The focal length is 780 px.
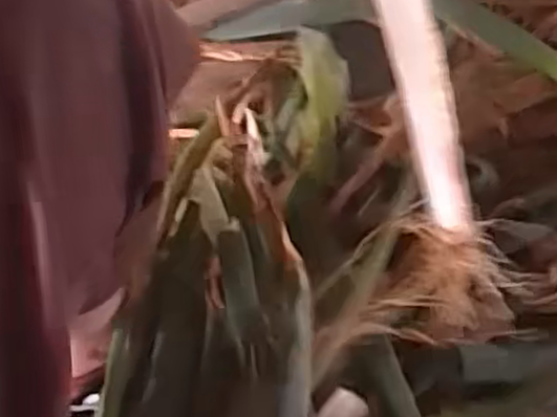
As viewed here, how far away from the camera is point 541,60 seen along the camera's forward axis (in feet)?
2.111

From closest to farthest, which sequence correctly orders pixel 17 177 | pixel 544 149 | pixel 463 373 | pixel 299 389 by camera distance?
pixel 17 177
pixel 299 389
pixel 463 373
pixel 544 149

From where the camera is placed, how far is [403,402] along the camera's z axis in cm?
59.9

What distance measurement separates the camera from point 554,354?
0.646 metres

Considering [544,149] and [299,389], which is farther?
[544,149]

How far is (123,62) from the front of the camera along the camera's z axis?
1.203 ft

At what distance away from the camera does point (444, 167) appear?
1.152 feet

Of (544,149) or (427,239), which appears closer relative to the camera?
(427,239)

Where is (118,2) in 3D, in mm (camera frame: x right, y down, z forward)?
(-71, -91, 352)

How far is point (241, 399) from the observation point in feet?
2.101

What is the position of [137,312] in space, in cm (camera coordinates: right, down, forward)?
(-11.3, 8.4, 63.2)

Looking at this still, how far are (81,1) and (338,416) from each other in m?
0.352

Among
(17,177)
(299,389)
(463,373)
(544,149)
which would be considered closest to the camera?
(17,177)

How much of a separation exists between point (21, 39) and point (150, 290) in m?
0.318

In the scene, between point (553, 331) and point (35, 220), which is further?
point (553, 331)

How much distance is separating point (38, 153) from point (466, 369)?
0.376 m

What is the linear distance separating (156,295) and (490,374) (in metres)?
0.275

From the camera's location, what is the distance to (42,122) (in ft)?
1.195

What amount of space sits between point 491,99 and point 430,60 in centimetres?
33.4

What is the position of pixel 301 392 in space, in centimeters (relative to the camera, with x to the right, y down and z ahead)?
(1.6, 12.5, 52.5)

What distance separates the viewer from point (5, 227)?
37.4 centimetres

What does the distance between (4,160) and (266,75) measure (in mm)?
448

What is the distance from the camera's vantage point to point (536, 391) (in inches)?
24.63
